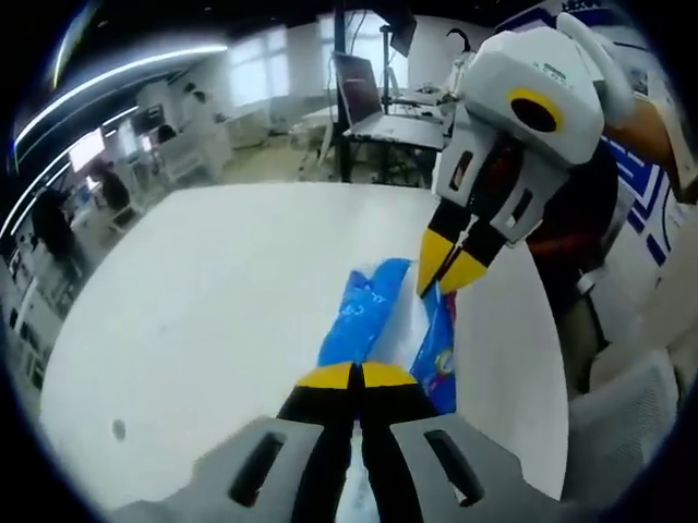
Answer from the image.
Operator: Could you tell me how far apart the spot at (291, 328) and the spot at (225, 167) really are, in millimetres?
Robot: 3765
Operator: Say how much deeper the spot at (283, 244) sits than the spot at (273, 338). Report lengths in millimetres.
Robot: 132
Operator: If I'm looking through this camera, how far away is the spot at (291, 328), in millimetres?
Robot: 277
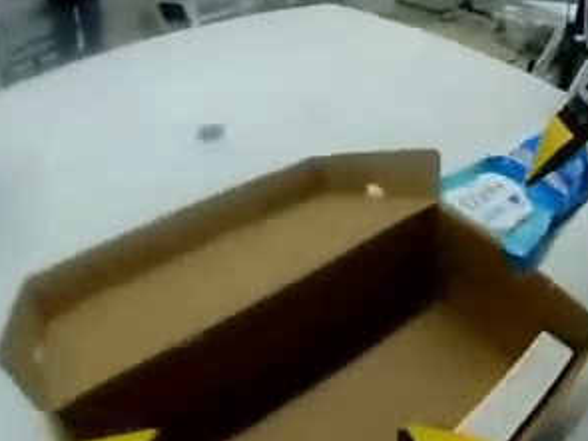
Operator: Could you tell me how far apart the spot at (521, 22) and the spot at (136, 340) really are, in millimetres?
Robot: 2676
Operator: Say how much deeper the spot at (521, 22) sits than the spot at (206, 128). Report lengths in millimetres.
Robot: 1509
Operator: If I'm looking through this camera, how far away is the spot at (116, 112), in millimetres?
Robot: 628
